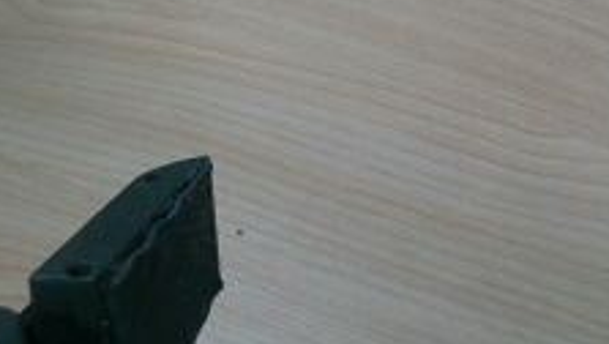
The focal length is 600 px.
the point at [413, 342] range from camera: 16 cm
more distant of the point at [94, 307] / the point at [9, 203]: the point at [9, 203]
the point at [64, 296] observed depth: 7 cm
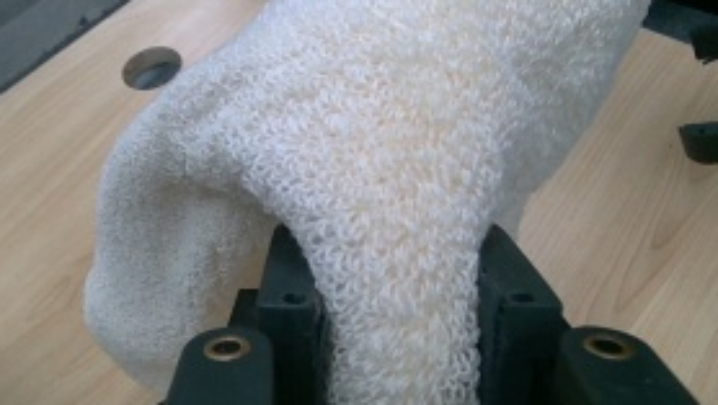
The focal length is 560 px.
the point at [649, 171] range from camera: 37 cm
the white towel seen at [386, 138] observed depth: 9 cm
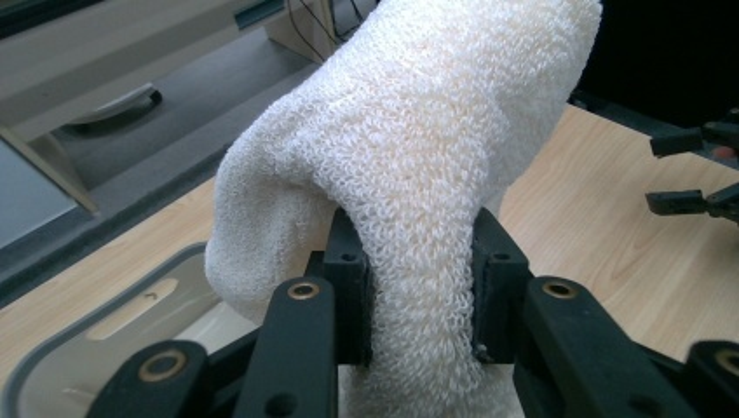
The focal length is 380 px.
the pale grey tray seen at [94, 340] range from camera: 33 cm
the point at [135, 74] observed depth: 126 cm
